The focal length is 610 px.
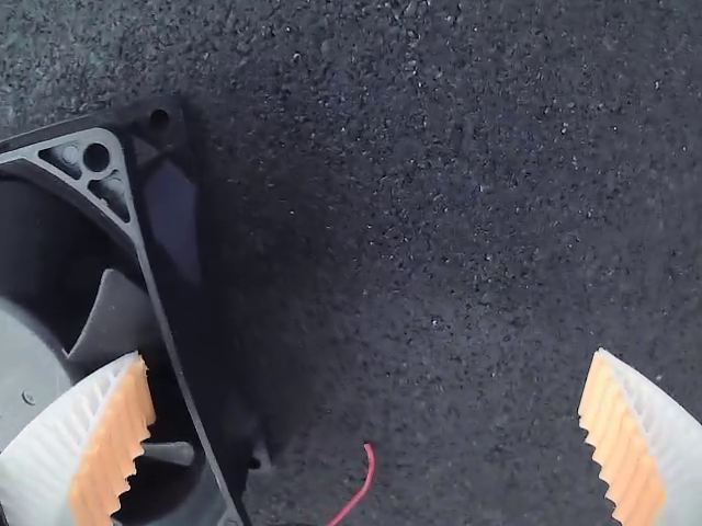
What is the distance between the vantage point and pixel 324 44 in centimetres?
10.1

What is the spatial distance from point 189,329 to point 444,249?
51 millimetres

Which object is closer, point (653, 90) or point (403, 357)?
point (653, 90)

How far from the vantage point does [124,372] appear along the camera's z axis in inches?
4.04

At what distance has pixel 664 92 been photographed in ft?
0.334

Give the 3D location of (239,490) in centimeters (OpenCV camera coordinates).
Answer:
(-2.4, 4.3, 11.3)

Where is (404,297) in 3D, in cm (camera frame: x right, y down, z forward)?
(0.9, 0.4, 12.2)

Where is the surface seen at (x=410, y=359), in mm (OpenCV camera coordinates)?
(11, 18, 128)

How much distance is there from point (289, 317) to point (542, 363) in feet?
0.184

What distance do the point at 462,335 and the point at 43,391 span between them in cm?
8.7

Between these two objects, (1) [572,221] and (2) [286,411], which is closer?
(1) [572,221]

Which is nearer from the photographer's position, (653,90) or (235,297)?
(653,90)

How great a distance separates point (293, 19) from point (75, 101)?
4.8 cm

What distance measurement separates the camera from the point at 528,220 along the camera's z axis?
0.375 ft

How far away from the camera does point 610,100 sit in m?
0.103

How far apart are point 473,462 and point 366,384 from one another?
36mm

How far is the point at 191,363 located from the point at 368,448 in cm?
5.6

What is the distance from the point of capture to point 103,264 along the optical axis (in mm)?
100

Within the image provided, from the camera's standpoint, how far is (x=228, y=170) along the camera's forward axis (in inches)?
4.40

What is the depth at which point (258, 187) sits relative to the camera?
0.113 m

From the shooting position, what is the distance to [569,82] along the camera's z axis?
0.103 meters
